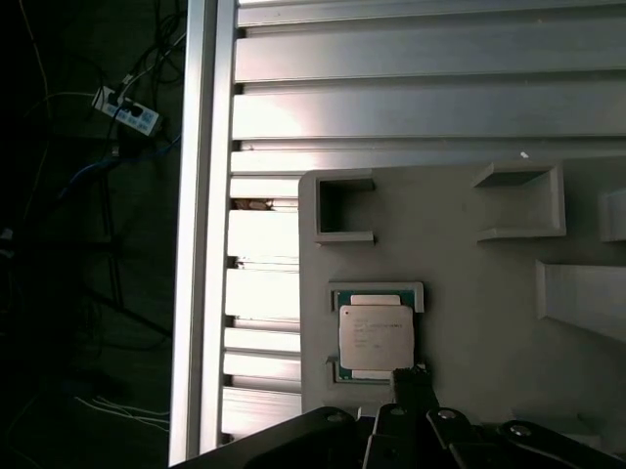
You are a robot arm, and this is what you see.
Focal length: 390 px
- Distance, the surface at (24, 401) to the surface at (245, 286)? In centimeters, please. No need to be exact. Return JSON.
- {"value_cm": 131}
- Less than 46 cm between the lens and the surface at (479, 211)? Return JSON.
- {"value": true}
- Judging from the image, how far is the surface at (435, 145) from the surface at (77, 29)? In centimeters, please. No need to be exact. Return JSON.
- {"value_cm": 137}
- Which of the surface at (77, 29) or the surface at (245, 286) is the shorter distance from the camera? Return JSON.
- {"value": "surface at (245, 286)"}
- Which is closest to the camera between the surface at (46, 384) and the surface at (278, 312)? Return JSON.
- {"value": "surface at (278, 312)"}
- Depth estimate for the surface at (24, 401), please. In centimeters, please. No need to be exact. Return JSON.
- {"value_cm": 117}
